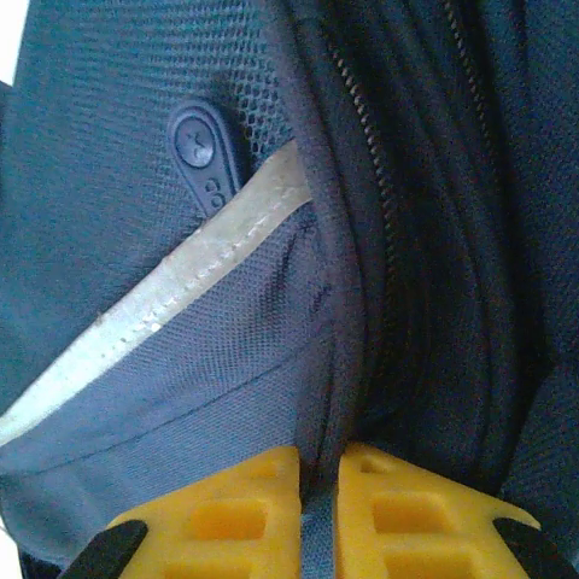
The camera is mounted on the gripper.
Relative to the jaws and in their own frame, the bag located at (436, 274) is 0.8 inches to the right, 1.5 inches up and 0.3 inches forward.
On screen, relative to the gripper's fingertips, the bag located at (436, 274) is higher.
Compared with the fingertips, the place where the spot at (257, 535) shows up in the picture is lower.
